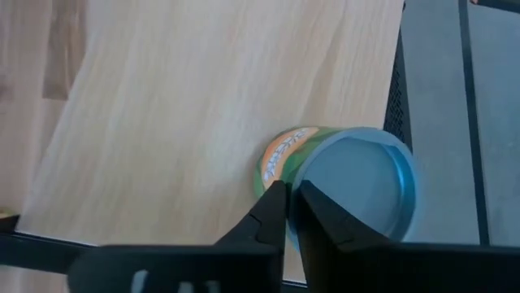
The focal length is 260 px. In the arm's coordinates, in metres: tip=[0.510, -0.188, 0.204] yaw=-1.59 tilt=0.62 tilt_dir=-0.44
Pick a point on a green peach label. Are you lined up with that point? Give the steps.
Green peach label: pixel (307, 152)
Going straight down, the gripper lands at: (254, 194)
Error right in the image ≈ 0.007 m
Error up in the image ≈ 0.015 m
Image right, in the arm's axes = (cos(yaw), sin(yaw)) = (cos(-1.59), sin(-1.59)) = (-0.019, -1.000)
Image up, in the arm's axes = (-sin(yaw), cos(yaw)) = (1.000, -0.019)
Move = error right × image right + error up × image up = 0.007 × (-0.019, -1.000) + 0.015 × (1.000, -0.019) = (0.015, -0.007) m
Target = tip + move = (0.510, -0.188) + (0.015, -0.007) = (0.525, -0.195) m
Distance to move = √(0.015² + (-0.007)²) = 0.017 m
Lined up (within 0.02 m)? 0.017 < 0.02, so yes
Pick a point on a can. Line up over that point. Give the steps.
Can: pixel (279, 159)
Going straight down, the gripper lands at: (254, 194)
Error right in the image ≈ 0.003 m
Error up in the image ≈ 0.016 m
Image right, in the arm's axes = (cos(yaw), sin(yaw)) = (cos(-1.59), sin(-1.59)) = (-0.019, -1.000)
Image up, in the arm's axes = (-sin(yaw), cos(yaw)) = (1.000, -0.019)
Move = error right × image right + error up × image up = 0.003 × (-0.019, -1.000) + 0.016 × (1.000, -0.019) = (0.016, -0.003) m
Target = tip + move = (0.510, -0.188) + (0.016, -0.003) = (0.526, -0.191) m
Distance to move = √(0.016² + (-0.003)²) = 0.016 m
Lined up already (within 0.02 m)? 0.016 < 0.02, so yes
